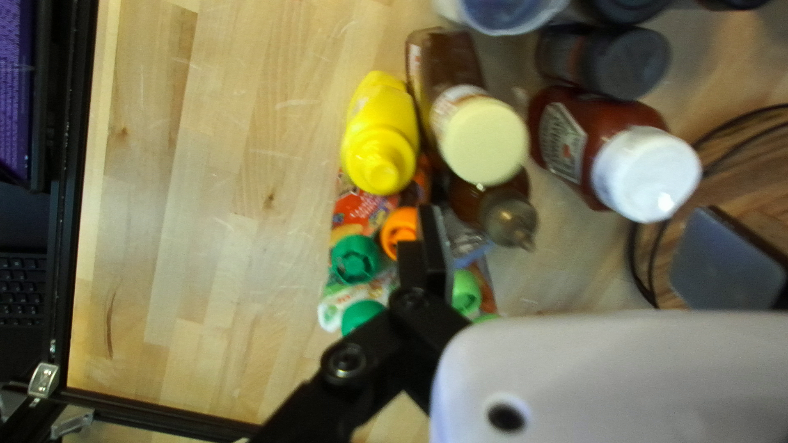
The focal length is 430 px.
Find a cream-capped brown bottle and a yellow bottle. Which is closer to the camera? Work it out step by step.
Cream-capped brown bottle: pixel (479, 139), depth ≈ 18.0 cm
Yellow bottle: pixel (379, 136), depth ≈ 24.5 cm
Comparison: 18.0 < 24.5
Closer to the camera: cream-capped brown bottle
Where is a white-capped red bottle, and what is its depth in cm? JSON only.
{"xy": [645, 172], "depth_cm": 24.5}
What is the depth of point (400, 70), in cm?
36.0
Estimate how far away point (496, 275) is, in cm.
45.0
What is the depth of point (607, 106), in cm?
27.8
